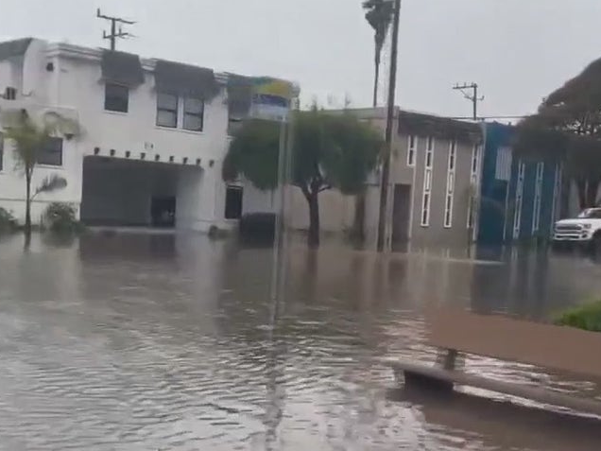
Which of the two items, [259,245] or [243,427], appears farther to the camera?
[259,245]

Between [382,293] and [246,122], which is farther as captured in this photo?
[246,122]

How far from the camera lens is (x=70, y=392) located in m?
8.03

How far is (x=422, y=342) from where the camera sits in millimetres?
11498

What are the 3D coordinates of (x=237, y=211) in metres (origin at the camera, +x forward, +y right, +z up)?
(37.95, -2.39, 0.54)

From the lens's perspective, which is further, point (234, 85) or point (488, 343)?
point (234, 85)

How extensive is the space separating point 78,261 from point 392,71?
12158 millimetres

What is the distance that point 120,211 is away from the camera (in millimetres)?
38553

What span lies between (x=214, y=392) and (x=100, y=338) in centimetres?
297

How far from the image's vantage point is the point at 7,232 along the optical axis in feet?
106

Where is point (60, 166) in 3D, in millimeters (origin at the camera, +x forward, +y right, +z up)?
(35802, -8558, 2094)

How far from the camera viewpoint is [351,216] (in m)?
36.1

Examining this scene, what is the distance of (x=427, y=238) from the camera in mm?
38535

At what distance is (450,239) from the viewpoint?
38.8 metres

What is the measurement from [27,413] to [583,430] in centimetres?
419

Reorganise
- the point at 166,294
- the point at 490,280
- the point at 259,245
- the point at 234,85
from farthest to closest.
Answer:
the point at 234,85
the point at 259,245
the point at 490,280
the point at 166,294

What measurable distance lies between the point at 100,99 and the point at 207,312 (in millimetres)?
24491

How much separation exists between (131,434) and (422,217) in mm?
32636

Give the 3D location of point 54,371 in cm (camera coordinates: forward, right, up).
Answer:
(889, -219, -129)

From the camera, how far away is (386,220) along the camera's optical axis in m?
33.4

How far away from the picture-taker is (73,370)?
8978mm

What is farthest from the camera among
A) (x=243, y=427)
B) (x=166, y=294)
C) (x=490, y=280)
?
(x=490, y=280)

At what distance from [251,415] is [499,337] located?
82.5 inches
